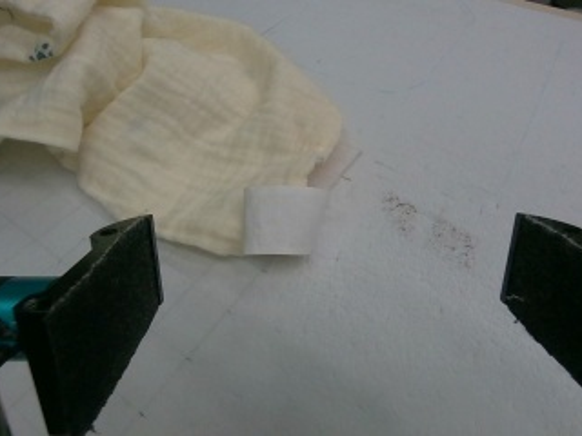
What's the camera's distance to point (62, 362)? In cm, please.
6.2 cm

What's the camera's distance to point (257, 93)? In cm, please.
23.1 cm

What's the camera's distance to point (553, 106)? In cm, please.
25.8 cm

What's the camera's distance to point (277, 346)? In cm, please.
15.3 cm

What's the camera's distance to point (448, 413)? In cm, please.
13.9 cm

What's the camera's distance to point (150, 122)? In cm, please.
21.3 cm

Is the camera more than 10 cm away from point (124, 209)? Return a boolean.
true

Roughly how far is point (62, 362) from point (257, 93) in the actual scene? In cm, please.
19.5 cm

